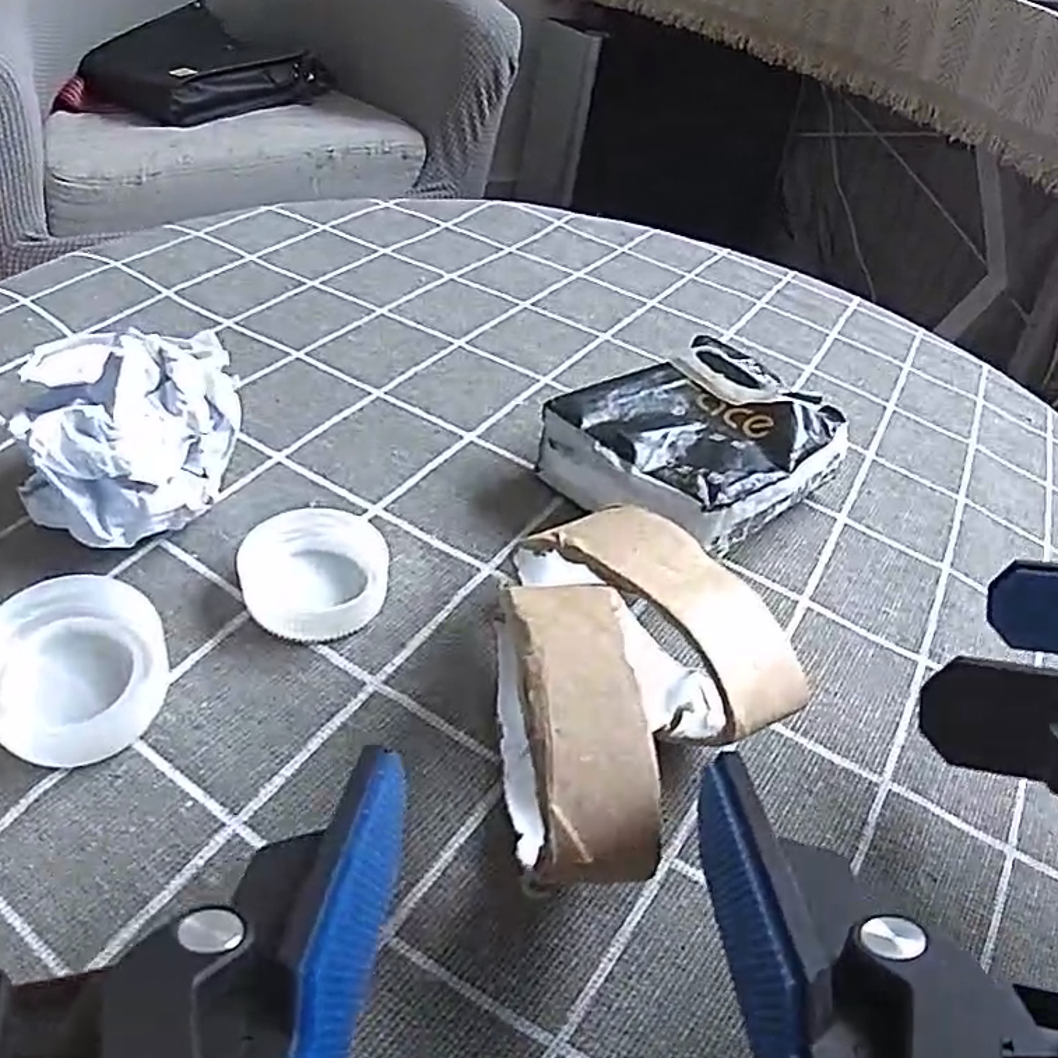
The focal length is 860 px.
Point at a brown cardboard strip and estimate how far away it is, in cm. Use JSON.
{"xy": [624, 544], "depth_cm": 15.9}
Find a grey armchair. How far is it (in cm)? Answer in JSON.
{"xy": [421, 52], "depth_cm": 97.2}
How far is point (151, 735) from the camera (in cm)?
14.4
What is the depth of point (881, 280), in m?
1.442
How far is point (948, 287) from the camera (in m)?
1.302
